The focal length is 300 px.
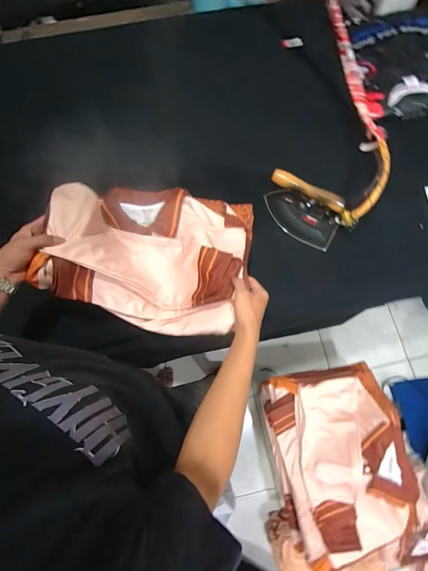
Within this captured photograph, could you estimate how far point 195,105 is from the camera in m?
1.165

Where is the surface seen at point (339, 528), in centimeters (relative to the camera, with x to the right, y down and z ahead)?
(34.9, 67.4, 82.7)

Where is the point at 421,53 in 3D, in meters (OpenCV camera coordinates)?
(0.611, -0.684, 0.876)

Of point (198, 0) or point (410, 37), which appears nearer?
point (410, 37)

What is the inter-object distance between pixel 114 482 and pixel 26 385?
0.115 m

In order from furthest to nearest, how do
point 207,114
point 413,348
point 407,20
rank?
point 413,348, point 207,114, point 407,20

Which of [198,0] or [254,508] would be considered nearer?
[198,0]

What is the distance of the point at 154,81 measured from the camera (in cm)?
100.7

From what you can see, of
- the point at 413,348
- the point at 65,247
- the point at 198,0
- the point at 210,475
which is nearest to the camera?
the point at 210,475

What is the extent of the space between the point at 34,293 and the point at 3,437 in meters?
0.482

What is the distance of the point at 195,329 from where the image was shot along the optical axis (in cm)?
61.8

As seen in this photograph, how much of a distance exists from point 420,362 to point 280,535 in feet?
3.235

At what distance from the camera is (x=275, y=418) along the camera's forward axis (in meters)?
0.948

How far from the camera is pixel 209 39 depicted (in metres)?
1.023

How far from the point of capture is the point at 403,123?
2.821 ft

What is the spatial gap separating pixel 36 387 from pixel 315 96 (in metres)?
1.179

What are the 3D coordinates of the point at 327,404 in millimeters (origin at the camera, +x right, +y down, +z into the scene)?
(358, 373, 935)

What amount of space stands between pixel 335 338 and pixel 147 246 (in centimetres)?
112.2

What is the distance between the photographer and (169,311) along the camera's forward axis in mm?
664

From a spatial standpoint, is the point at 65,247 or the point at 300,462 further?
the point at 300,462

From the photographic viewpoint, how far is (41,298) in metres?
0.639

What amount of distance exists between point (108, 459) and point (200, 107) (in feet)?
4.157

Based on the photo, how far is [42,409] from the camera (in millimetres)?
248
